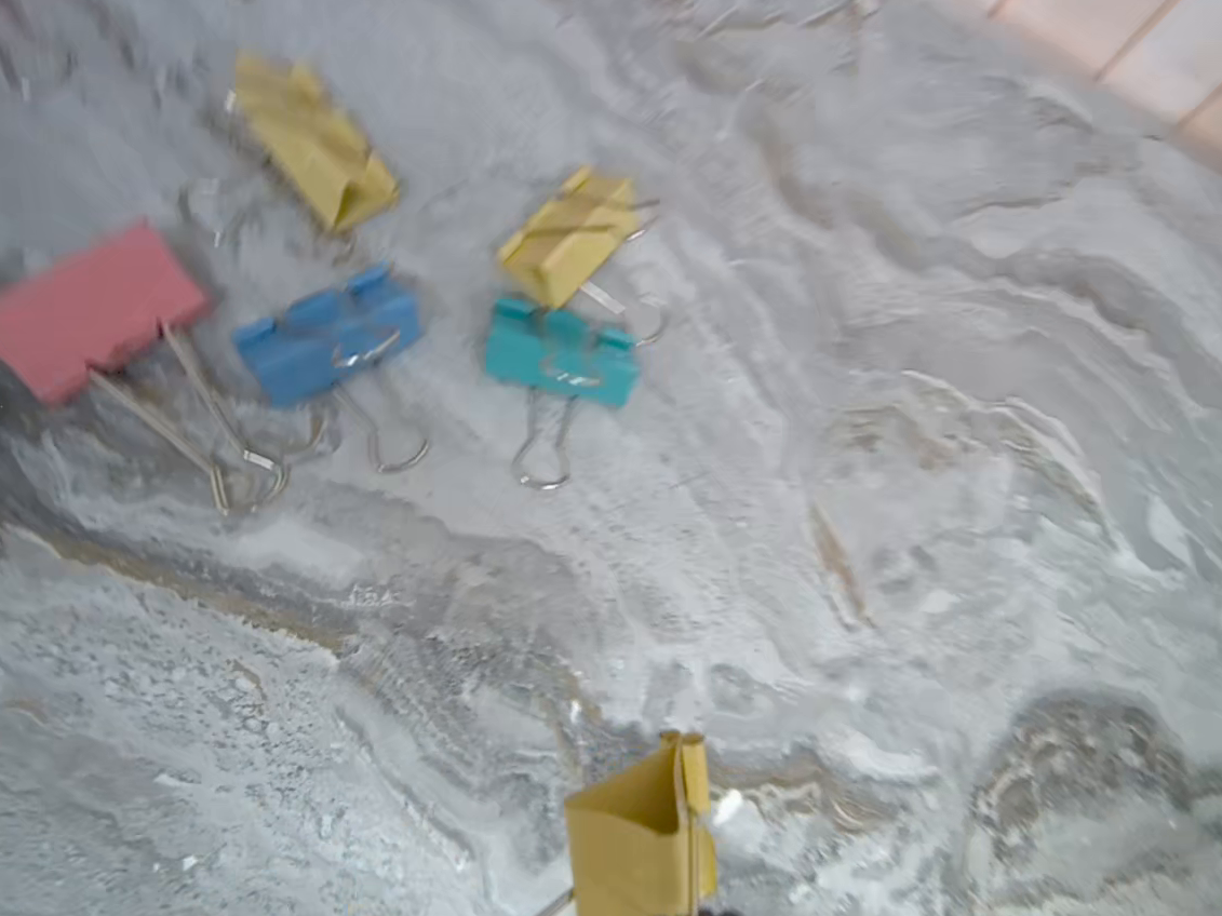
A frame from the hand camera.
The breadth of the yellow clip seen at (318, 148) is about 26 millimetres.
The overall length of the yellow clip seen at (318, 148) works out to 65 millimetres.
The camera's distance to the yellow clip seen at (318, 148) comes out to 233 millimetres.
